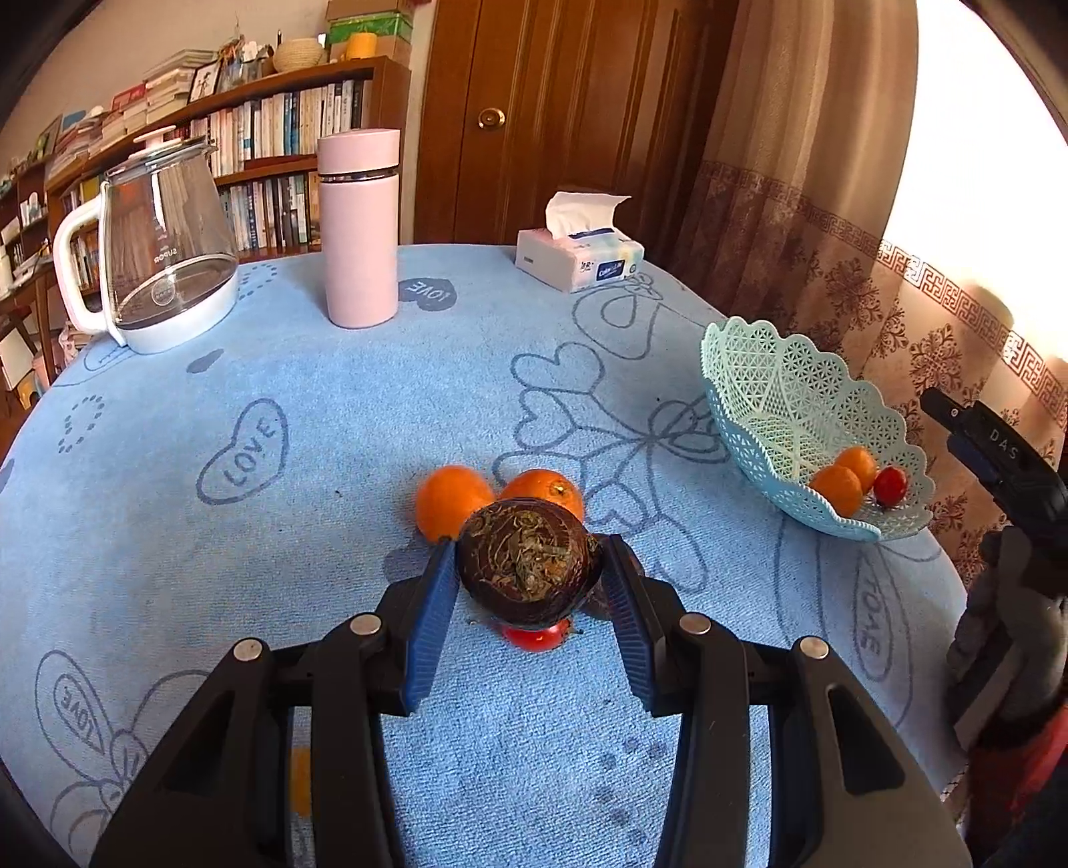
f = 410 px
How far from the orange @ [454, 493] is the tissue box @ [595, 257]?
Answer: 33.3cm
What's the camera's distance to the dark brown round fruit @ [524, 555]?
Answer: 10.7cm
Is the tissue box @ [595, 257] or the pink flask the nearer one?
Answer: The pink flask
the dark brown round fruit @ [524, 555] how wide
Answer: 3.9cm
